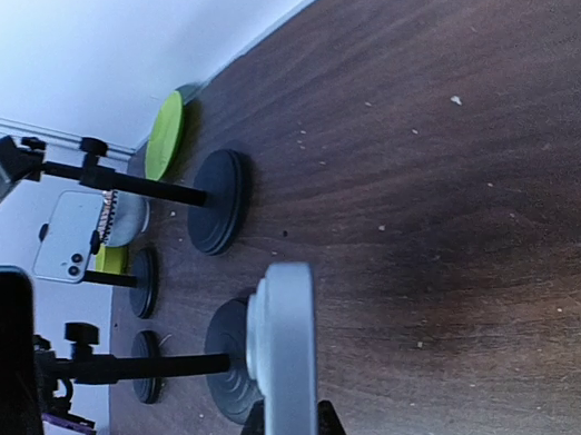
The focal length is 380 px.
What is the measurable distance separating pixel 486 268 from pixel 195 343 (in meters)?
0.327

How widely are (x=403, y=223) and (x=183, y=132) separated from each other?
0.417 m

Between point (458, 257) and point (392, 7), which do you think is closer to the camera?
point (458, 257)

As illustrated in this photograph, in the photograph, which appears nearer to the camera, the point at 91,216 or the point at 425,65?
the point at 425,65

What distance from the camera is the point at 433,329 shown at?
0.183m

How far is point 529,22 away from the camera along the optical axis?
6.18 inches

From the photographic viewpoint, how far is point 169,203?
53.1cm

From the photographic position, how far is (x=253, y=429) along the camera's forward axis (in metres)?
0.075

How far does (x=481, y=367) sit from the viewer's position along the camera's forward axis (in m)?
0.157

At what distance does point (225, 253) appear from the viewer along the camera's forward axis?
37.0cm

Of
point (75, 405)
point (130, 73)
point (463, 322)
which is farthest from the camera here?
point (75, 405)

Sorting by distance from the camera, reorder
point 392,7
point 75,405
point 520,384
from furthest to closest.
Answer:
point 75,405 → point 392,7 → point 520,384

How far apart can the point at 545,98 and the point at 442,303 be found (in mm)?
117

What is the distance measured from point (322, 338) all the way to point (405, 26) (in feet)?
0.728

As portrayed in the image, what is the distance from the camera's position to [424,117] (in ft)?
0.686

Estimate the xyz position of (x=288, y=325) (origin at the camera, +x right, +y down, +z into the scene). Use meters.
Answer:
(0.000, 0.020, 0.069)

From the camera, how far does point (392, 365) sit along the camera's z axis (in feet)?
0.650

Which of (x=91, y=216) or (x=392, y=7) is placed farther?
(x=91, y=216)

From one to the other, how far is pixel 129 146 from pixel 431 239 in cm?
81.6

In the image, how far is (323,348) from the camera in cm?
24.4

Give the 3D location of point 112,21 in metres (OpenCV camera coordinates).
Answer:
(-0.227, -0.250, 0.401)

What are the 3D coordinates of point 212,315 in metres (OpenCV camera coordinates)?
(-0.081, 0.101, 0.375)

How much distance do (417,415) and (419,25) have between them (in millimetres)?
239
